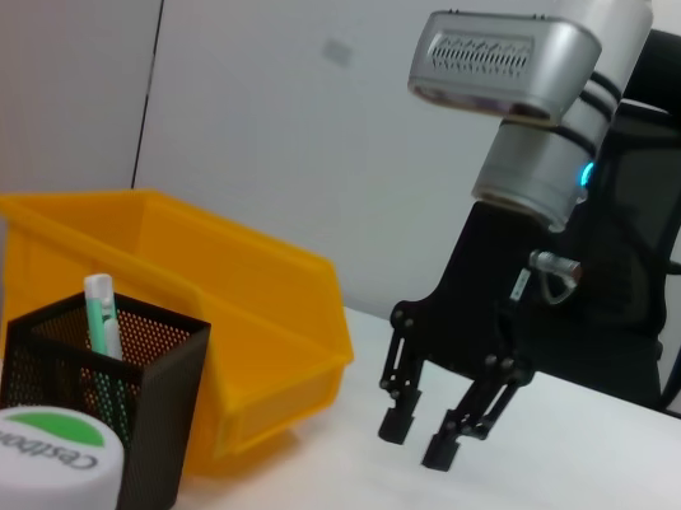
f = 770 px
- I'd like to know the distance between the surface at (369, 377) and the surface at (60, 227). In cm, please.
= 29.8
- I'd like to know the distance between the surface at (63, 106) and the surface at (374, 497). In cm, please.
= 42.7
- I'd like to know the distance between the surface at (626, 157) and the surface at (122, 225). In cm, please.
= 170.8
